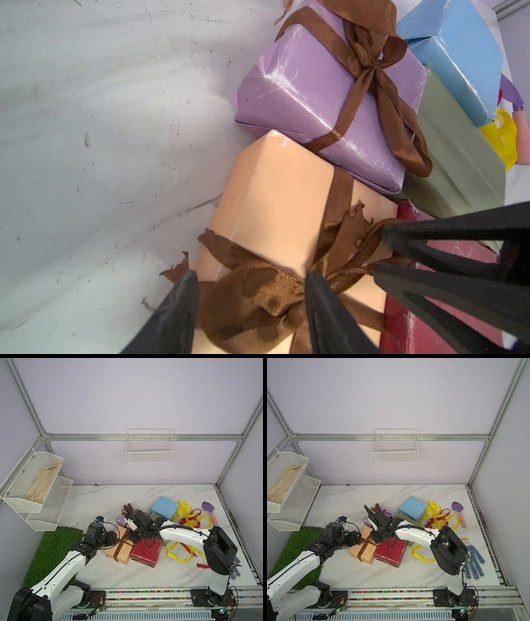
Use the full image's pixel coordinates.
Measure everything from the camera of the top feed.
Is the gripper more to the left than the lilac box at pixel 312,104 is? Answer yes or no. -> yes
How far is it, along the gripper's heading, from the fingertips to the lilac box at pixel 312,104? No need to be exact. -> around 8 cm
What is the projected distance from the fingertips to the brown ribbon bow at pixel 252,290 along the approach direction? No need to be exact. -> around 1 cm
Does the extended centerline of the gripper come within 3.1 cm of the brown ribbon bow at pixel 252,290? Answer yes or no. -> yes
